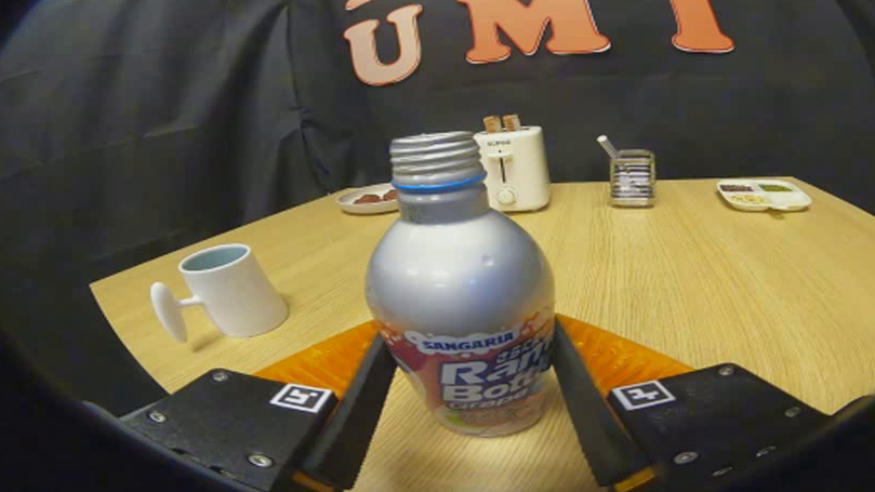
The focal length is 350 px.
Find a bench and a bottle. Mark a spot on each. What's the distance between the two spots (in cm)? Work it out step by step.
Bench: pixel (734, 281), depth: about 24.6 cm
Bottle: pixel (460, 297), depth: about 9.5 cm
Gap across the image: about 25.7 cm
Depth gap = 24.6 - 9.5 = 15.1 cm
Total distance = sqrt(gap across the image^2 + depth gap^2) = sqrt(25.7^2 + 15.1^2) = 29.8 cm
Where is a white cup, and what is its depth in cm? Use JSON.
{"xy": [228, 291], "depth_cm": 24.7}
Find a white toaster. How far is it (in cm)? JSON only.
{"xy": [515, 169], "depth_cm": 56.4}
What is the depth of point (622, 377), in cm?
8.7
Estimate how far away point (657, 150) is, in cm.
75.1
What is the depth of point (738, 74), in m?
0.60
